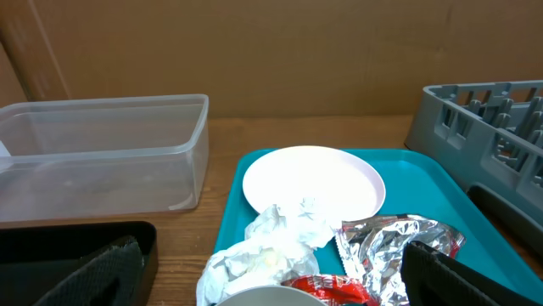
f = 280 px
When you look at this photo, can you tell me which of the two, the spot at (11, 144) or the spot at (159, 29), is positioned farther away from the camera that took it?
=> the spot at (159, 29)
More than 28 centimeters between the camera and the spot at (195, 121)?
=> yes
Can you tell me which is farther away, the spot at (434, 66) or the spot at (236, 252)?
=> the spot at (434, 66)
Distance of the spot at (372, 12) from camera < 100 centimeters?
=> yes
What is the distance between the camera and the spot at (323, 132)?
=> 55.3 centimeters
